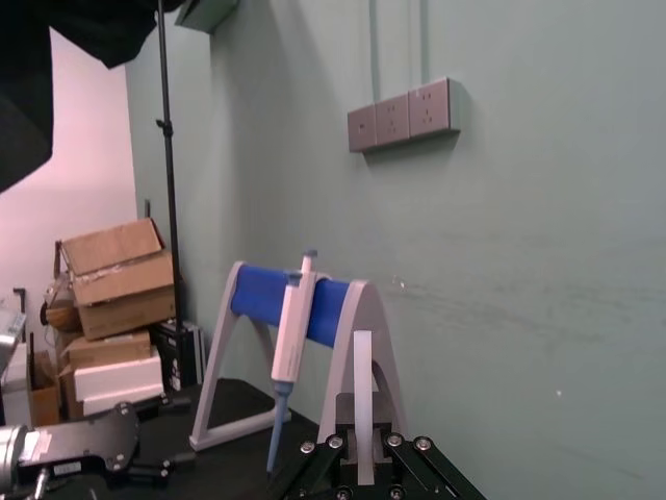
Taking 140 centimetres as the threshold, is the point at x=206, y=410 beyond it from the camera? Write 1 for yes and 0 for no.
0
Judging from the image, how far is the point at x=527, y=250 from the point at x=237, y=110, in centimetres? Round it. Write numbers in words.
One hundred six centimetres
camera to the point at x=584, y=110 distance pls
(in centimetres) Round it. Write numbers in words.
Fifty-seven centimetres
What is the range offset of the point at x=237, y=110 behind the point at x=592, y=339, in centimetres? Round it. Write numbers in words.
Seventy-seven centimetres
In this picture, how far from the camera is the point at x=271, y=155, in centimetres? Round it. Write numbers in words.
One hundred twenty-one centimetres
